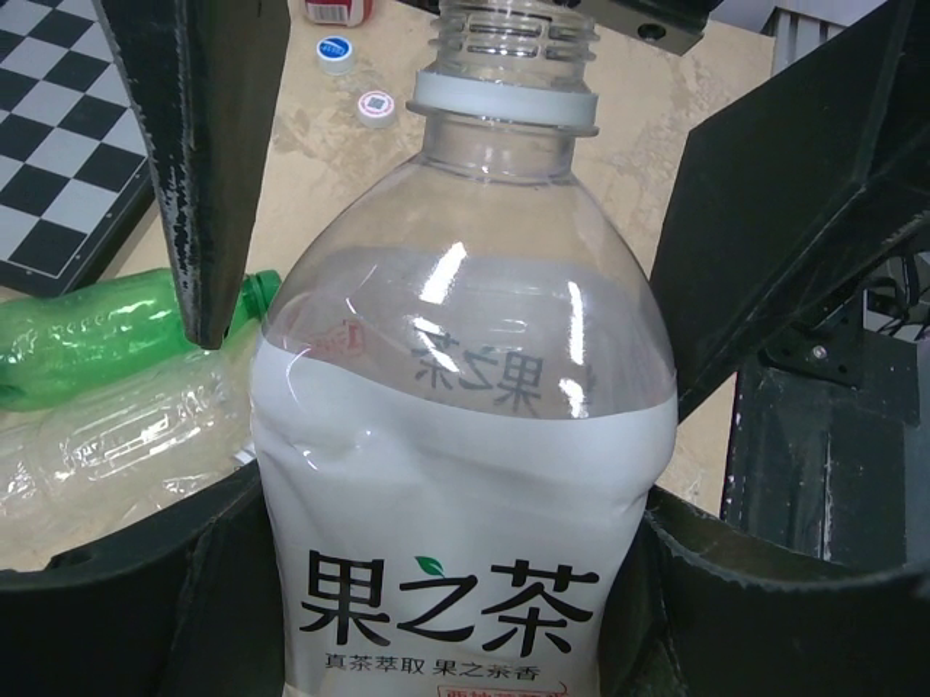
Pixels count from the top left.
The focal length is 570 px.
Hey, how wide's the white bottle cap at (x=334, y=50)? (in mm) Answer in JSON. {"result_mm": 30}
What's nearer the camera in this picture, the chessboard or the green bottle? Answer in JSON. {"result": "green bottle"}
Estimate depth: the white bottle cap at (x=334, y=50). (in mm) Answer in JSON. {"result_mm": 465}
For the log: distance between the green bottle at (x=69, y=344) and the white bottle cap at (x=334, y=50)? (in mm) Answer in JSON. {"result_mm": 313}
